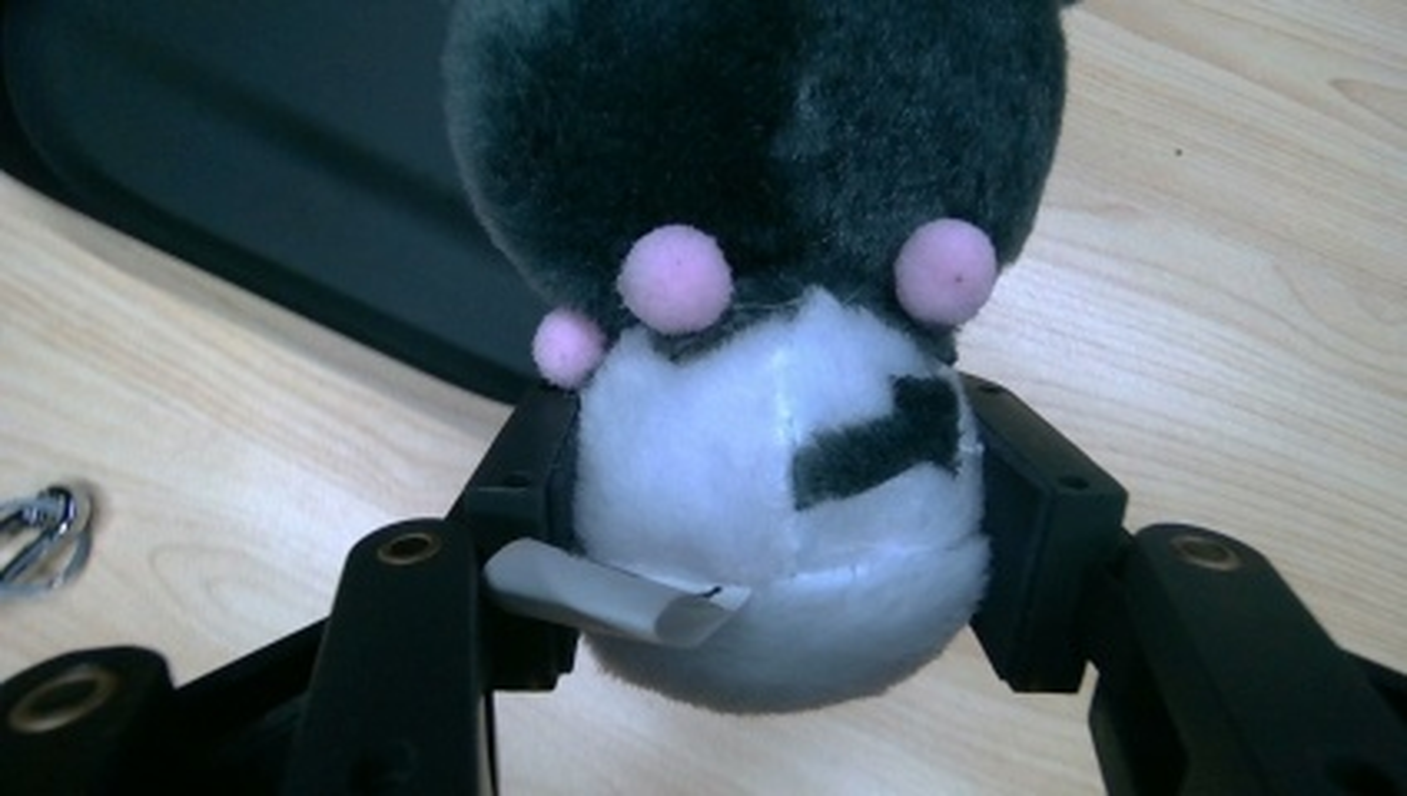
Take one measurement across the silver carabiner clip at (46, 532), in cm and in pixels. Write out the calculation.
Actual size: about 3.3 cm
Edge pixels: (46, 489), (46, 592)
Size in the image = 592 - 489 = 103 px
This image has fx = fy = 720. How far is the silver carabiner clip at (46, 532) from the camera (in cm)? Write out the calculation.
Distance from the camera = focal length * actual size / size in the image = 720 * 3.3 / 103 = 23.1 cm
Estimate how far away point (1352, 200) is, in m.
0.22
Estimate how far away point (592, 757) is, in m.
0.22
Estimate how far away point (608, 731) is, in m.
0.22
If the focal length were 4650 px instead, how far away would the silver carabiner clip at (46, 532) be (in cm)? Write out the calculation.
Distance from the camera = focal length * actual size / size in the image = 4650 * 3.3 / 103 = 149.0 cm
